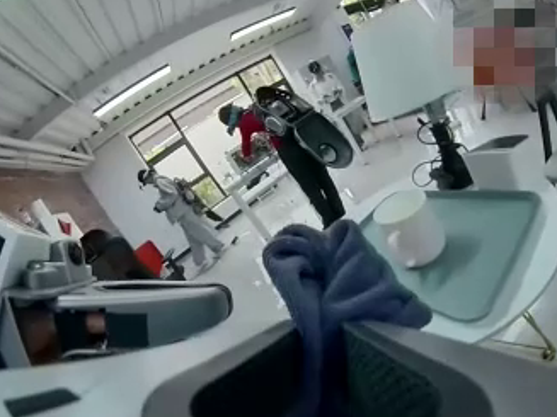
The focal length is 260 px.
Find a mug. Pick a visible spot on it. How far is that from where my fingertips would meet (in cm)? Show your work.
Where the fingertips would meet: at (301, 312), depth ≈ 10.7 cm
Mug: at (404, 225), depth ≈ 33.5 cm
Forward = object depth - fingertip depth = 33.5 - 10.7 = 22.8 cm
Right of the fingertips ≈ 12.4 cm
Down from the fingertips ≈ -0.7 cm
Distance = √(forward² + right² + down²) = √(22.8² + 12.4² + (-0.7)²) = 26.0 cm
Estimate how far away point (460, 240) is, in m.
0.36
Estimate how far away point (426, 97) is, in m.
0.38
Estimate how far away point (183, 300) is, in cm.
13.0
